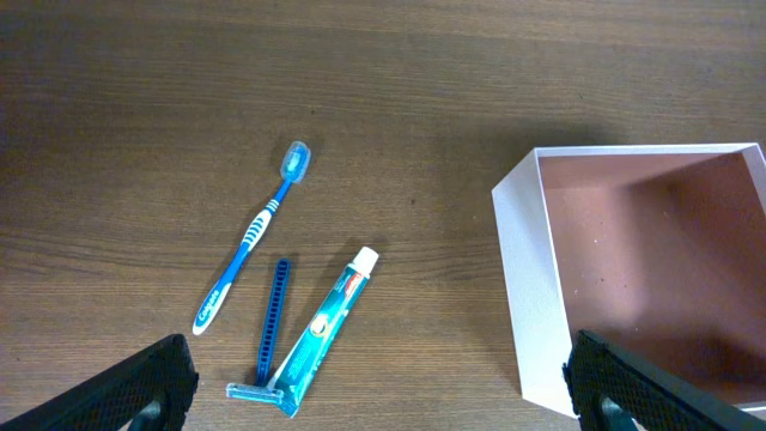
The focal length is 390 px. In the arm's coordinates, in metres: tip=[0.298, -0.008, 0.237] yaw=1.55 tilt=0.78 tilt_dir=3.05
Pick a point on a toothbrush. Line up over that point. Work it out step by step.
Toothbrush: pixel (299, 153)
Going straight down, the gripper lands at: (361, 347)
Gap right in the image ≈ -0.061 m
Gap up in the image ≈ 0.166 m
Image right, in the arm's axes = (cos(yaw), sin(yaw)) = (cos(1.55), sin(1.55)) = (0.021, 1.000)
Image up, in the arm's axes = (-sin(yaw), cos(yaw)) = (-1.000, 0.021)
Move = gap right × image right + gap up × image up = -0.061 × (0.021, 1.000) + 0.166 × (-1.000, 0.021) = (-0.167, -0.058) m
Target = tip + move = (0.298, -0.008) + (-0.167, -0.058) = (0.131, -0.066) m
Length of the move = √((-0.167)² + (-0.058)²) = 0.177 m
Lined up to begin with (within 0.02 m)? 0.177 ≥ 0.02, so no
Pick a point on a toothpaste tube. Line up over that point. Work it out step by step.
Toothpaste tube: pixel (283, 393)
Going straight down, the gripper lands at: (361, 347)
Gap right in the image ≈ -0.060 m
Gap up in the image ≈ -0.035 m
Image right, in the arm's axes = (cos(yaw), sin(yaw)) = (cos(1.55), sin(1.55)) = (0.021, 1.000)
Image up, in the arm's axes = (-sin(yaw), cos(yaw)) = (-1.000, 0.021)
Move = gap right × image right + gap up × image up = -0.060 × (0.021, 1.000) + (-0.035) × (-1.000, 0.021) = (0.034, -0.061) m
Target = tip + move = (0.298, -0.008) + (0.034, -0.061) = (0.332, -0.069) m
Length of the move = √(0.034² + (-0.061)²) = 0.070 m
Lined up to begin with (within 0.02 m)? 0.070 ≥ 0.02, so no
